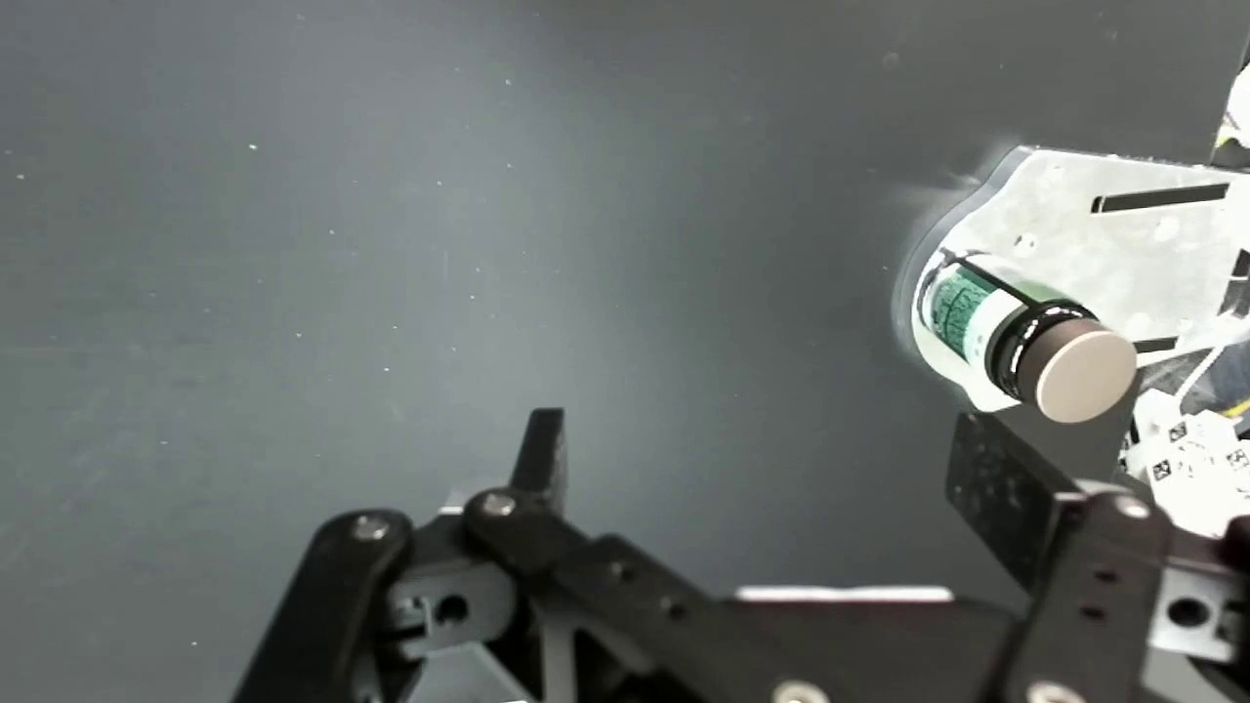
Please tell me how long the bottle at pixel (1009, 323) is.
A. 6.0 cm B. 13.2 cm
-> B. 13.2 cm
